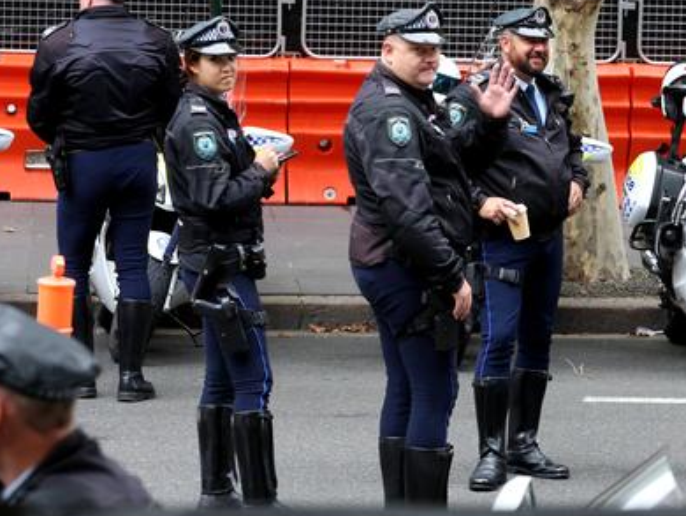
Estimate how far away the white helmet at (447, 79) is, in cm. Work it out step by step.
Opposite edges: (452, 58), (440, 104)
True size ≈ 24.7 cm
Size in the image = √((452 - 440)² + (104 - 58)²) = 48 px
Focal length ≈ 3240 px
Distance from the camera = focal length · true size / size in the image = 3240 · 24.7 / 48 = 1667.2 cm
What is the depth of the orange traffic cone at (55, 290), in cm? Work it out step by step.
Opposite edges: (57, 254), (55, 330)
True size ≈ 28.4 cm
Size in the image = √((57 - 55)² + (330 - 254)²) = 76 px
Distance from the camera = focal length · true size / size in the image = 3240 · 28.4 / 76 = 1210.7 cm
